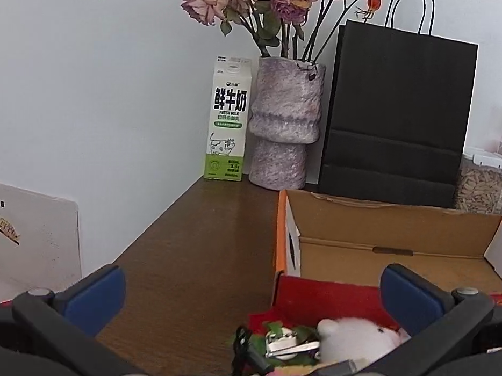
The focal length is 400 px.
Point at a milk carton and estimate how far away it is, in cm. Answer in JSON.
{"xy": [231, 79], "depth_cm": 72.0}
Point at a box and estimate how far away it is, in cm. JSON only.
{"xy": [336, 246], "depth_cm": 51.4}
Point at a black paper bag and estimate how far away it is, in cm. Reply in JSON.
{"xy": [401, 91], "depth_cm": 66.5}
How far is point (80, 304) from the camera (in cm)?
10.4
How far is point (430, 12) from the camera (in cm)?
71.2
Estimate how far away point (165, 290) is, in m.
0.377
